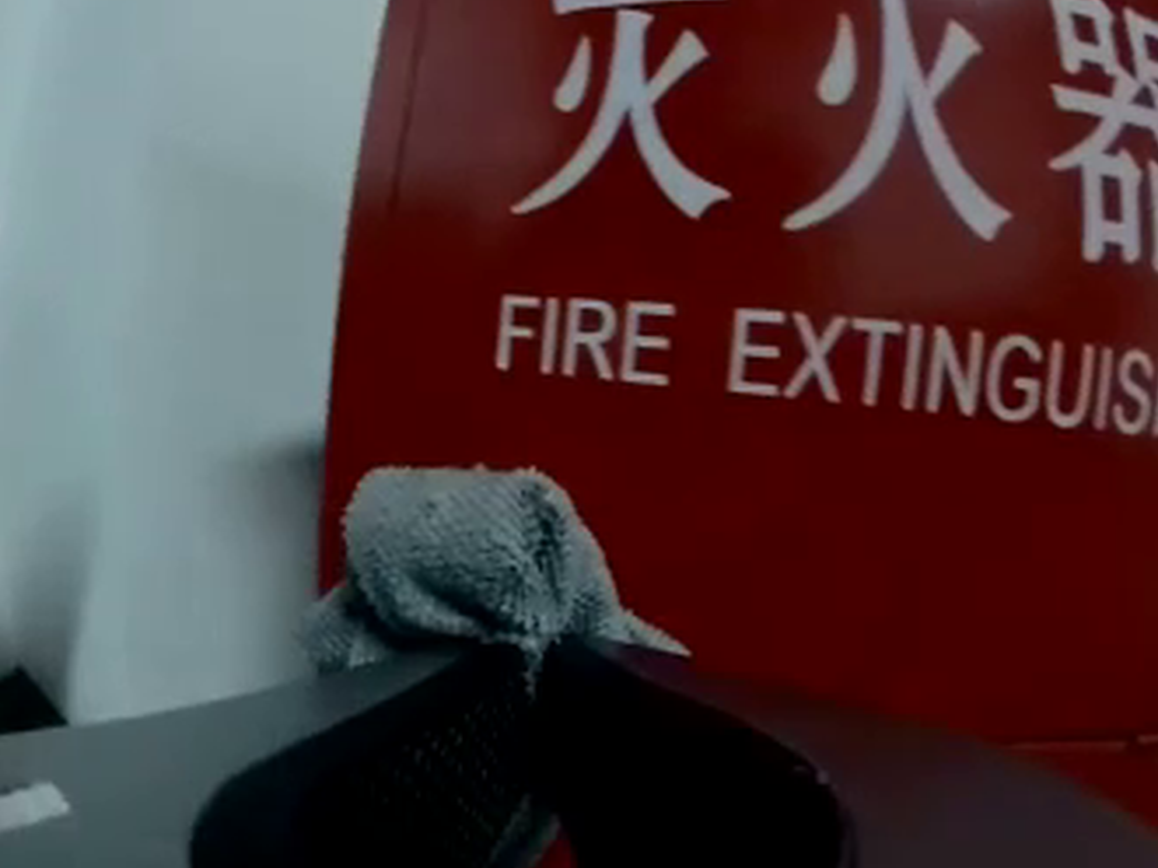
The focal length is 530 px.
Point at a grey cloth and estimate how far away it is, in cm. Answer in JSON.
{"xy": [460, 551], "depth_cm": 9.7}
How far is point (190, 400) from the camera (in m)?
0.26
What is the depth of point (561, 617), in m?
0.10
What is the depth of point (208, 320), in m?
0.27
